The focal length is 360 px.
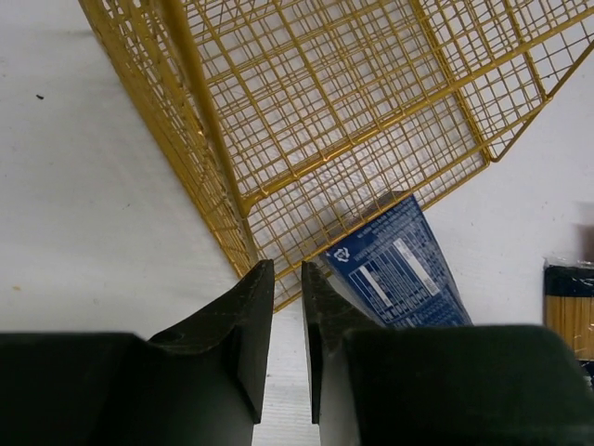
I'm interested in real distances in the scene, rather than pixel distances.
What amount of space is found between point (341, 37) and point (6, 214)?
28.0 cm

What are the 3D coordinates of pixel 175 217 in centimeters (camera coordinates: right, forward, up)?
(-9.0, 26.5, 0.8)

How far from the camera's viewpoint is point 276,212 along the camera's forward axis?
0.936ft

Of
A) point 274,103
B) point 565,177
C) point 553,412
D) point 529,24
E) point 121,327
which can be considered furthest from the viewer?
point 565,177

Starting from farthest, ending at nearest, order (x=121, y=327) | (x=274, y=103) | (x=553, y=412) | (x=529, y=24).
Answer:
1. (x=529, y=24)
2. (x=274, y=103)
3. (x=121, y=327)
4. (x=553, y=412)

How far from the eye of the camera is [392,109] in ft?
1.03

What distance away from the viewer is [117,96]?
0.25m

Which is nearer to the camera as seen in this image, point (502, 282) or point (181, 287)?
point (181, 287)

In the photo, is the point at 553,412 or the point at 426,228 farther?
the point at 426,228

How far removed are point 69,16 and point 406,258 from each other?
0.937 feet

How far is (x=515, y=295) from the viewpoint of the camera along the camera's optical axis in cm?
35.4

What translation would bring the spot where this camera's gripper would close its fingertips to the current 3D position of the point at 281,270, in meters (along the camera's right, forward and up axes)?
(-0.008, 0.136, -0.017)

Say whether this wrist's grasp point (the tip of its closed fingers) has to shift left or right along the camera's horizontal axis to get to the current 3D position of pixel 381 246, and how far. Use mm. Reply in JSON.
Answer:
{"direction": "right", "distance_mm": 63}

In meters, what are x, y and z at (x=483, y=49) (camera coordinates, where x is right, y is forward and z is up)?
(0.176, 0.345, 0.171)

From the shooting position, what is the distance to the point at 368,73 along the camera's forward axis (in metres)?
0.31

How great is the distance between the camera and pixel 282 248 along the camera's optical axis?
11.26 inches

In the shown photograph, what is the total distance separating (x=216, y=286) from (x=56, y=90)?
0.17 m

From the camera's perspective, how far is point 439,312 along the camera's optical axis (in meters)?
0.26

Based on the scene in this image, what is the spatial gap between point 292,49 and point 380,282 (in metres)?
0.20

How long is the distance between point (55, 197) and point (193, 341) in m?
0.23

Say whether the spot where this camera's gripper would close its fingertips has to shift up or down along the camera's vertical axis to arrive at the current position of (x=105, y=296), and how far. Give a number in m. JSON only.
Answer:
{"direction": "down", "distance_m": 0.031}

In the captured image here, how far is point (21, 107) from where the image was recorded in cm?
23.7

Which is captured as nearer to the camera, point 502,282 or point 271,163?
point 271,163

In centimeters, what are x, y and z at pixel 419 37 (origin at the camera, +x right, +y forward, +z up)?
(10.8, 32.3, 17.1)

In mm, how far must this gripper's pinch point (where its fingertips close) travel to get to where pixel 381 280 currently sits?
120

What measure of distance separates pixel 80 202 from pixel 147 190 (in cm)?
4.4

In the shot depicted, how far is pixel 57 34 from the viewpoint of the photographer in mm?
244
